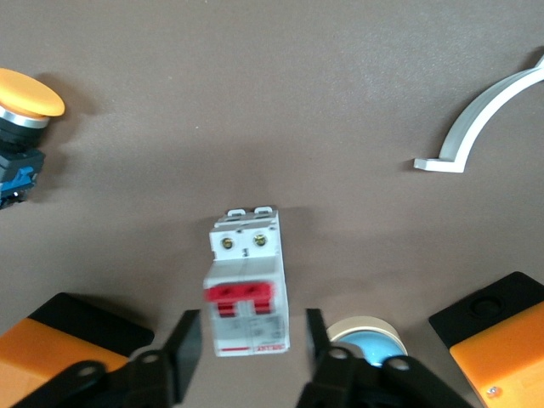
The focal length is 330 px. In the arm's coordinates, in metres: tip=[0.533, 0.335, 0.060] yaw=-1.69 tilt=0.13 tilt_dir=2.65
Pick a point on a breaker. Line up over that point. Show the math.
Breaker: pixel (246, 285)
Going straight down, the gripper lands at: (252, 325)
Error right in the picture ≈ -0.002 m
Error up in the picture ≈ 0.022 m
Picture right, in the arm's axes = (cos(yaw), sin(yaw)) = (cos(-1.69), sin(-1.69)) = (-0.119, -0.993)
Picture up, in the arm's axes = (-sin(yaw), cos(yaw)) = (0.993, -0.119)
Move = error right × picture right + error up × picture up = -0.002 × (-0.119, -0.993) + 0.022 × (0.993, -0.119) = (0.022, -0.001) m
New position = tip + move = (0.533, 0.335) + (0.022, -0.001) = (0.555, 0.334) m
Distance to move = √(0.022² + (-0.001)²) = 0.022 m
Lined up before the move (within 0.02 m)? 0.022 ≥ 0.02, so no
